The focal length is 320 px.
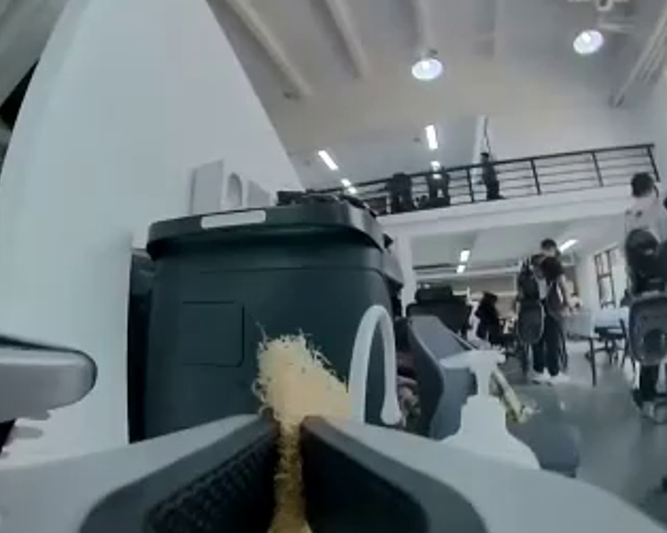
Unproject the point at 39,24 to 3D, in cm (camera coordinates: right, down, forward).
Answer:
(-153.9, -131.2, 103.4)

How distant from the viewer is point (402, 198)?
5.787 m

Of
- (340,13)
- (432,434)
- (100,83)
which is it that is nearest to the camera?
(100,83)

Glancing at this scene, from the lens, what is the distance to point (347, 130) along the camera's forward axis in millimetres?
5687

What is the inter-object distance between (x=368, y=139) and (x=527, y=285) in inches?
153.07

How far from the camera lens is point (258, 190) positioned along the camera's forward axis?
241.9cm

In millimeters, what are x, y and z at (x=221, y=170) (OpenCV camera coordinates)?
(-721, -627, 1960)

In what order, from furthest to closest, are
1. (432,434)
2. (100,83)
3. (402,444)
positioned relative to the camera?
(432,434)
(100,83)
(402,444)

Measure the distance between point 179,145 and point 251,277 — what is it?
169.4cm

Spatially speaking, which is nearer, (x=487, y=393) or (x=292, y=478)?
(x=292, y=478)

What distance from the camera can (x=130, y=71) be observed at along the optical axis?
1.941ft

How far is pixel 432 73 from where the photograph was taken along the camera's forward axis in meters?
4.699

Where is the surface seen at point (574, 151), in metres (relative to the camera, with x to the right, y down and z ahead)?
(4.076, -1.870, 4.623)

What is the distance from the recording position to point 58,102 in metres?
0.434

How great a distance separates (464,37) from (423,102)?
4.183 ft

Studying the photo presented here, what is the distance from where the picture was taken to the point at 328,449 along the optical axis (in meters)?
0.089

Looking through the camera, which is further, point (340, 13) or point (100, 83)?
point (340, 13)

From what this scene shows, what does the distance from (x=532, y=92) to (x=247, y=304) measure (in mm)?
6187

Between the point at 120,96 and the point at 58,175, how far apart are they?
250 mm

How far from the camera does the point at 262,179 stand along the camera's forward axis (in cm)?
281.6

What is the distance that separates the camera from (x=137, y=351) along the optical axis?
2.396 ft

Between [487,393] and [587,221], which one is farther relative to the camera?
[587,221]

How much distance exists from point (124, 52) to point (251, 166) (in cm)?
213.0
